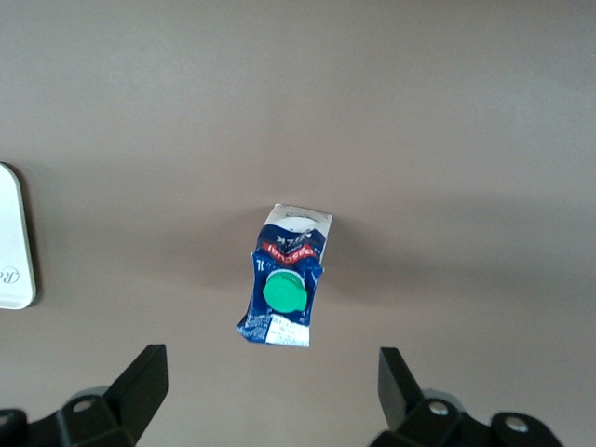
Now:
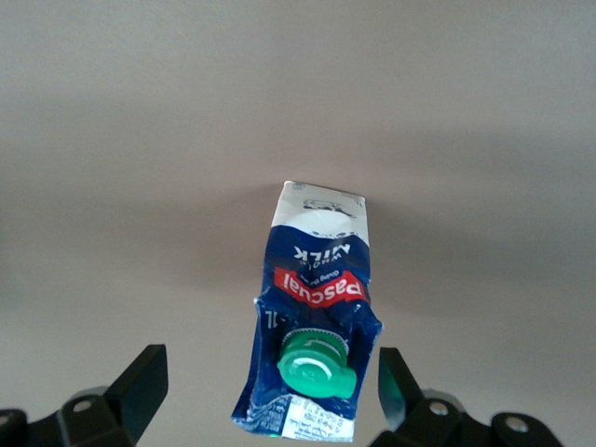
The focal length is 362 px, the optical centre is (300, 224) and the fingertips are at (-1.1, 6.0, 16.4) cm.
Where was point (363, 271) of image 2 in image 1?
[317, 246]
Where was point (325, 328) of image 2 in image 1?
[291, 269]
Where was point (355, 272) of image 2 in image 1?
[311, 245]
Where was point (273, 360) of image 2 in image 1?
[260, 290]
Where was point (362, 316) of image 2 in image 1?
[312, 264]
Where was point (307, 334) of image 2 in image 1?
[280, 273]
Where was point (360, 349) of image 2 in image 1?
[311, 283]
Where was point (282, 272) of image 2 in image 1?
[268, 244]
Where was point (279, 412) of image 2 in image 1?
[264, 327]
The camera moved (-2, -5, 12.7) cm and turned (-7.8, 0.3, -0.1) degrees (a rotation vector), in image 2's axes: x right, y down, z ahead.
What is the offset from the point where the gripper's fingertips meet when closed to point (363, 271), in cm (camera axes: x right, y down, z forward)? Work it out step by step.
Same point in image 1: (317, 246)
Lens distortion: small
Without the rotation = (317, 246) rotated by (7.8, -0.3, 0.1) degrees = (315, 197)
Parallax in y = 197 − 271 = -74 px
Pixels from centre = 197 − 224 = -27 px
Depth = (focal length × move down − pixels from centre × move ahead) / parallax = (362 × (-5) − (-27) × 12.7) / (-74) = (-1810 − (-342.9)) / (-74) = -1467.1 / (-74) = 19.8 cm
Right of the camera = (x − centre x) × depth / focal length = (363 − 300) × 19.8 / 362 = 3.4 cm
Down from the camera = (y − centre y) × depth / focal length = (271 − 224) × 19.8 / 362 = 2.6 cm
From the fingertips = (right, down, depth) − fingertips = (3.4, 2.6, 19.8) − (-1.1, 6.0, 16.4) = (4.5, -3.4, 3.4) cm
Between the fingers? no
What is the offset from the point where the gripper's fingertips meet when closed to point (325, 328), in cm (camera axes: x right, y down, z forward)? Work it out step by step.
Same point in image 1: (291, 269)
Lens distortion: small
Without the rotation = (291, 269) rotated by (7.8, -0.3, 0.1) degrees = (289, 219)
Parallax in y = 219 − 328 = -109 px
Pixels from centre = 219 − 224 = -5 px
Depth = (focal length × move down − pixels from centre × move ahead) / parallax = (362 × (-5) − (-5) × 12.7) / (-109) = (-1810 − (-63.5)) / (-109) = -1746.5 / (-109) = 16.0 cm
Right of the camera = (x − centre x) × depth / focal length = (325 − 300) × 16.0 / 362 = 1.1 cm
Down from the camera = (y − centre y) × depth / focal length = (328 − 224) × 16.0 / 362 = 4.6 cm
From the fingertips = (right, down, depth) − fingertips = (1.1, 4.6, 16.0) − (-1.1, 6.0, 16.4) = (2.2, -1.4, -0.4) cm
Between the fingers? maybe
